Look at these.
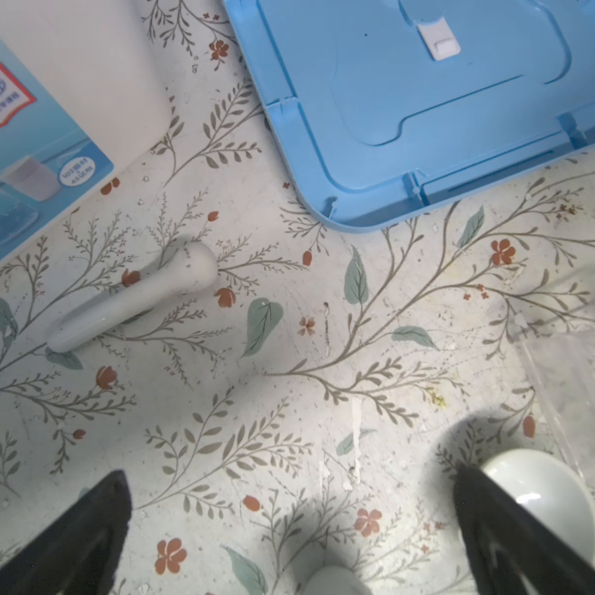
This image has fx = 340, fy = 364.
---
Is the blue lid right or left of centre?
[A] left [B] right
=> [B] right
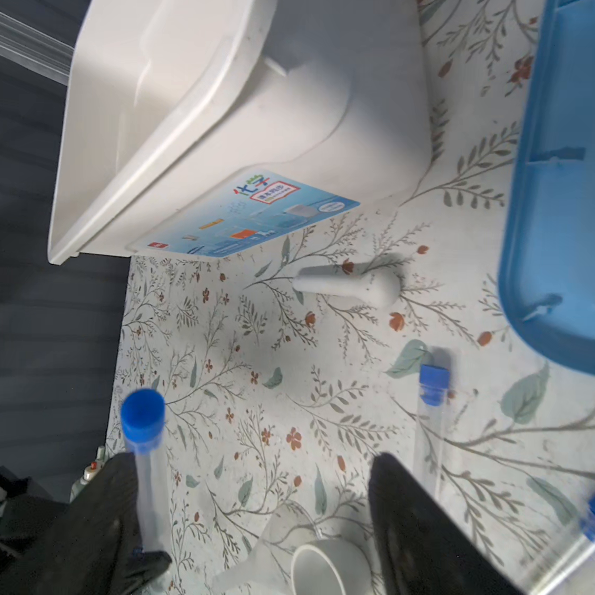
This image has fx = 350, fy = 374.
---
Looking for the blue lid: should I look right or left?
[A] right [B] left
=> [B] left
